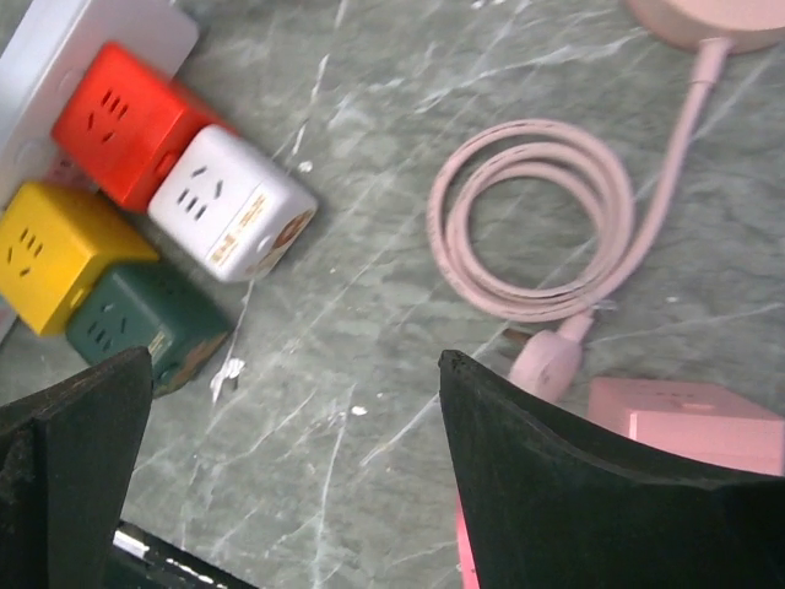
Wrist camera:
Q1. Which piece, right or left, would the plug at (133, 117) land in if the picture were sliced top to bottom at a point between the pink cube at (692, 420) and the plug?
A1. left

Q2. Which has fewer pixel columns between it and the image's right edge: the pink cube at (692, 420) or the plug?
A2. the pink cube

